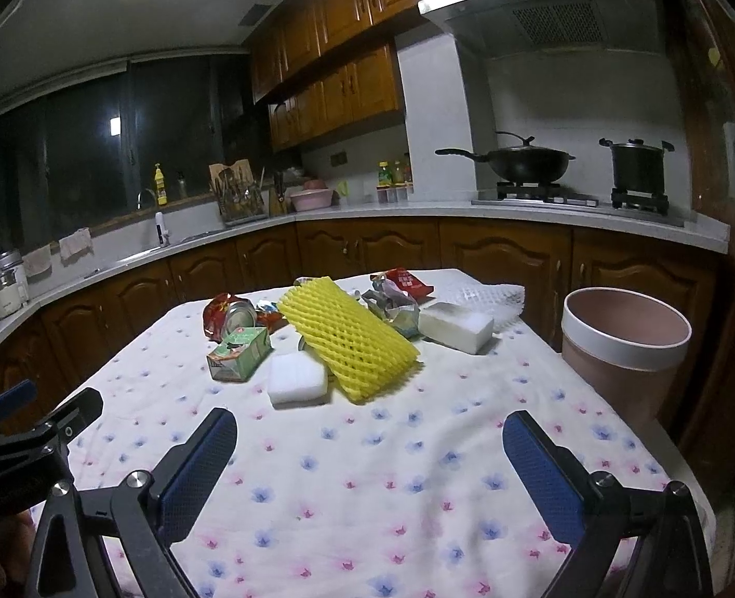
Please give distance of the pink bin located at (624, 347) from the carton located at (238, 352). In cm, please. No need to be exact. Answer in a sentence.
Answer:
The carton located at (238, 352) lies at a distance from the pink bin located at (624, 347) of about 43 cm.
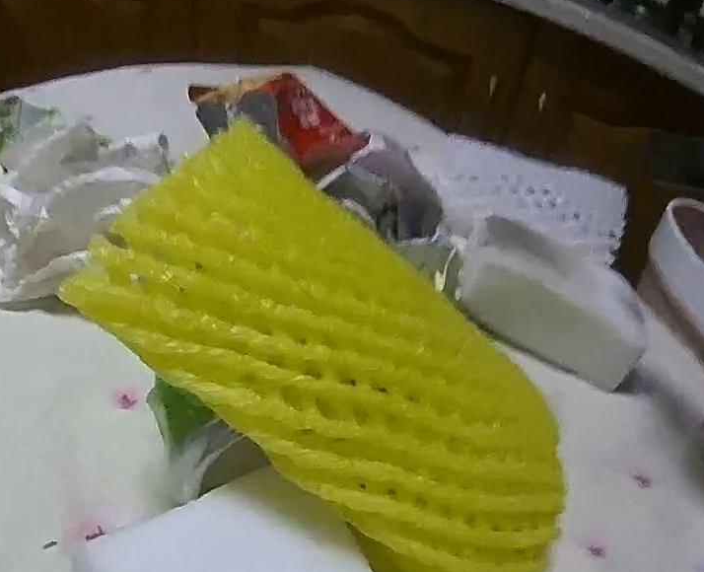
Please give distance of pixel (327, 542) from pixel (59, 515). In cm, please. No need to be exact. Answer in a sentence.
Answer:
Pixel (59, 515) lies at a distance from pixel (327, 542) of about 8 cm.
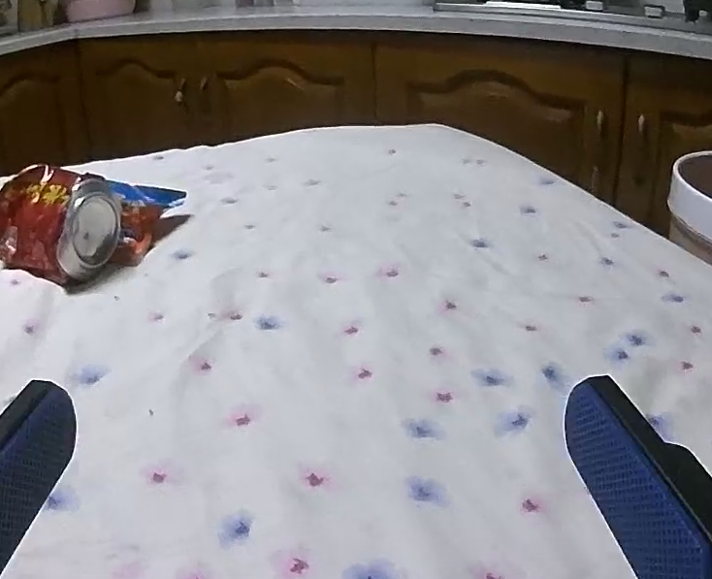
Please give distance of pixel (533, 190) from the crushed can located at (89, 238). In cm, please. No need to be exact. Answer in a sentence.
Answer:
The crushed can located at (89, 238) lies at a distance from pixel (533, 190) of about 35 cm.
